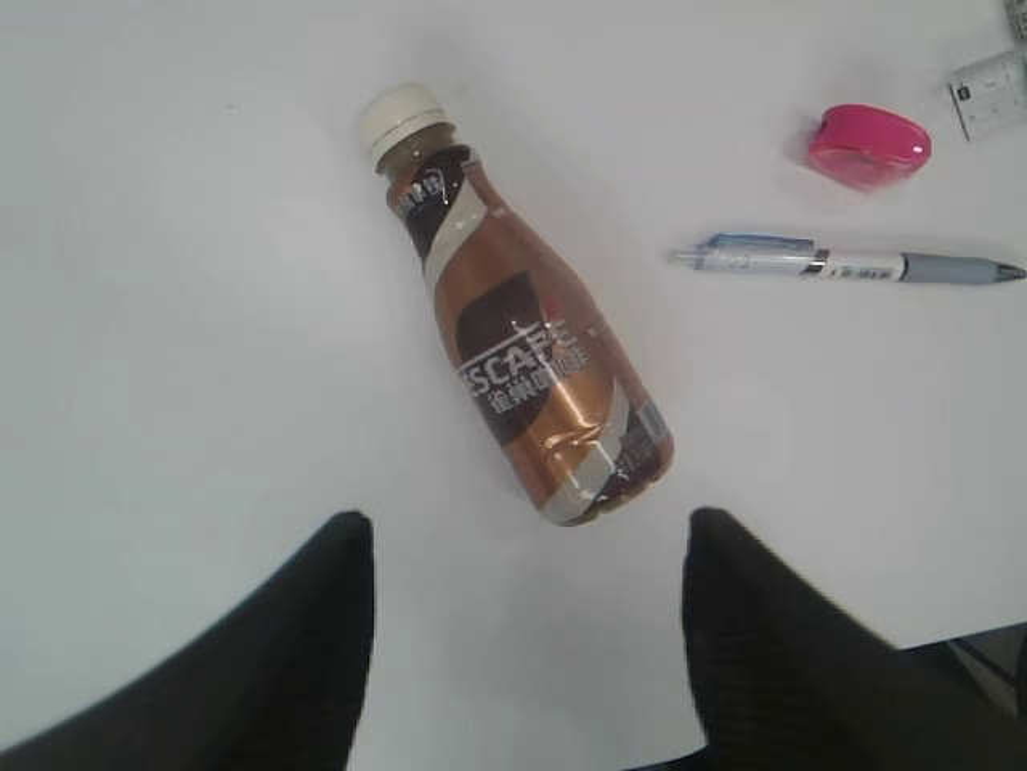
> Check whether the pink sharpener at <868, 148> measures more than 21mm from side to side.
Yes.
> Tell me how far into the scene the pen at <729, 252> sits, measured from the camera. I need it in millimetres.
317mm or so.
